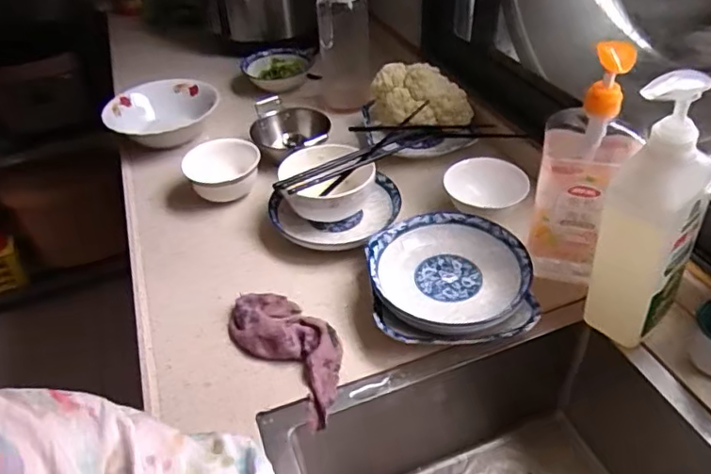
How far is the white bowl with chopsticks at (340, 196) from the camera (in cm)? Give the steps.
Opposite edges: (277, 176), (375, 176)
Real size ≈ 13.8 cm
Size in pixels = 375 - 277 = 98 px
Focal length ≈ 550 px
Depth = focal length · real size / size in pixels = 550 · 13.8 / 98 = 77.4 cm
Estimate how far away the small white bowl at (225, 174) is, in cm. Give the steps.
Opposite edges: (181, 169), (258, 169)
Real size ≈ 11.7 cm
Size in pixels = 258 - 181 = 77 px
Depth = focal length · real size / size in pixels = 550 · 11.7 / 77 = 83.6 cm
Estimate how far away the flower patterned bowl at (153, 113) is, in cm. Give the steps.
Opposite edges: (102, 110), (214, 110)
Real size ≈ 19.8 cm
Size in pixels = 214 - 102 = 112 px
Depth = focal length · real size / size in pixels = 550 · 19.8 / 112 = 97.2 cm
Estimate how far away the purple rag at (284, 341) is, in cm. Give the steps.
Opposite edges: (236, 299), (334, 399)
Real size ≈ 15.4 cm
Size in pixels = √((334 - 236)² + (399 - 299)²) = 140 px
Depth = focal length · real size / size in pixels = 550 · 15.4 / 140 = 60.5 cm
